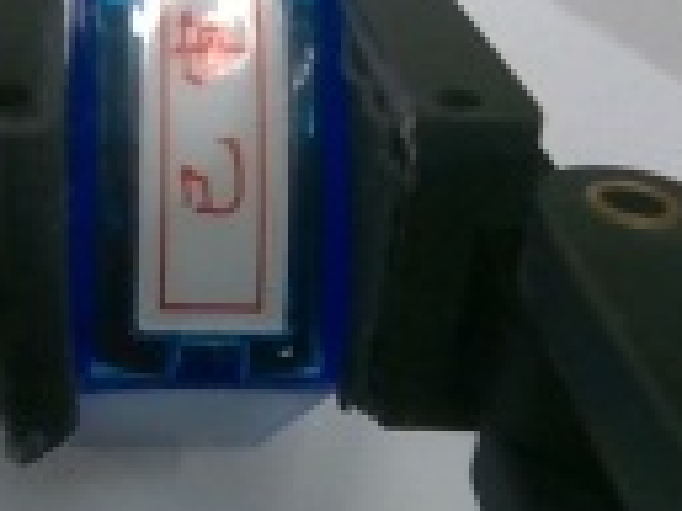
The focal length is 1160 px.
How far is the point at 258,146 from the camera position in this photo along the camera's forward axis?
94 mm

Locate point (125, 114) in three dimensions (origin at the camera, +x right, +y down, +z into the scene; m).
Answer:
(-0.017, -0.011, 0.092)

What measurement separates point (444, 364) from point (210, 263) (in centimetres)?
2.0

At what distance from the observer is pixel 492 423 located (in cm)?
9.2

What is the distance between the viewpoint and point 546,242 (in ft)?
0.261

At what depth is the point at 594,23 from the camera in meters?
0.162

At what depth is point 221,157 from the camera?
9.3cm

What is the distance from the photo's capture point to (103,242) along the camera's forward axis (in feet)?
0.306

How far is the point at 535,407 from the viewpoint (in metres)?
0.085

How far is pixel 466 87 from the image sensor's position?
0.089m

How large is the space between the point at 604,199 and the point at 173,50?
34 millimetres

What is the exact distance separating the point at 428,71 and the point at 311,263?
0.72 inches

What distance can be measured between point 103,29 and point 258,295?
2.5 centimetres

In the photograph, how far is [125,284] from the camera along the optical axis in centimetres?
9.4

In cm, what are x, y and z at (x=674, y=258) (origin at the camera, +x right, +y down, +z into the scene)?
(2.0, 0.0, 7.7)

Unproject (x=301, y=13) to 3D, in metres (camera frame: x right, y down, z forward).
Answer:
(-0.003, -0.020, 0.095)

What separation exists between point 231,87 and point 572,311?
3.3 centimetres
